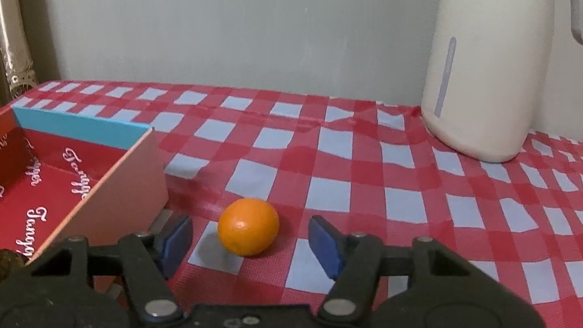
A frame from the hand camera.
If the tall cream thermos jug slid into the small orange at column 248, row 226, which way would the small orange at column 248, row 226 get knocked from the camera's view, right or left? Left
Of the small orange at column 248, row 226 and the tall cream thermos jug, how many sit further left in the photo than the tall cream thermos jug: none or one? One
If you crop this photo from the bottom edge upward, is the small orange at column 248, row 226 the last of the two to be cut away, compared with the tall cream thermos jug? No
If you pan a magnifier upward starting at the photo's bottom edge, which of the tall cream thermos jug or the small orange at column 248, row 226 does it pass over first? The small orange
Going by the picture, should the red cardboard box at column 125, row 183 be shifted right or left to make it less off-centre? Right
